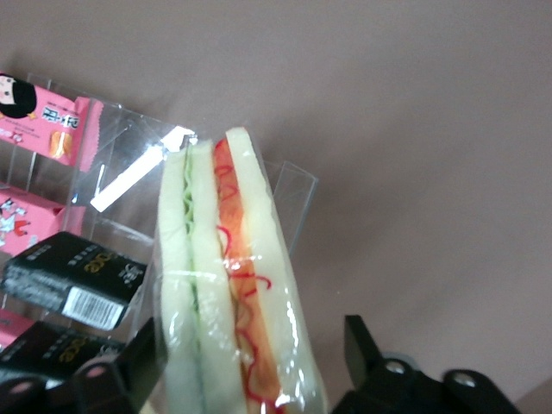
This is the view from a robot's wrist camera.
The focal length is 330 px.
I'd like the distance from the camera to the surface at 366,157. [inches]
Around 13 inches.
The surface at 286,221 — depth, in inches?
About 14 inches.
the camera and the surface at 385,211 more than 19 inches apart?
no
Please tell me the depth of the surface at 166,396 as seen from the camera. [inches]
Around 4 inches.
